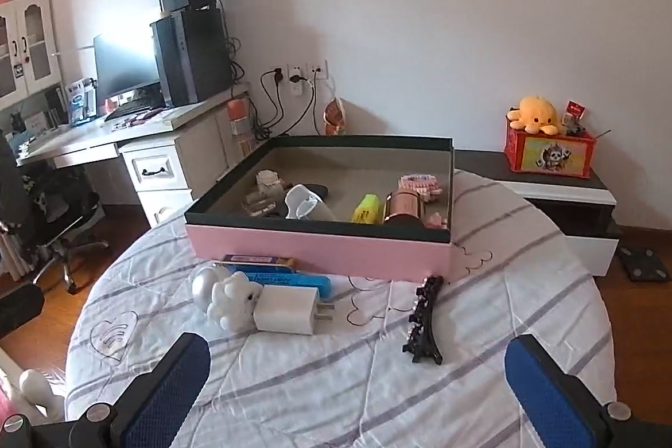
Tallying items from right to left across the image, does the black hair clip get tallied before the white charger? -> yes
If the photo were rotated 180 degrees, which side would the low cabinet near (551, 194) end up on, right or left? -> left
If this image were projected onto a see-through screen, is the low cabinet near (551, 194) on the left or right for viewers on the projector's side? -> right
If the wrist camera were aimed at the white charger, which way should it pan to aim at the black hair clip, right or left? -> right
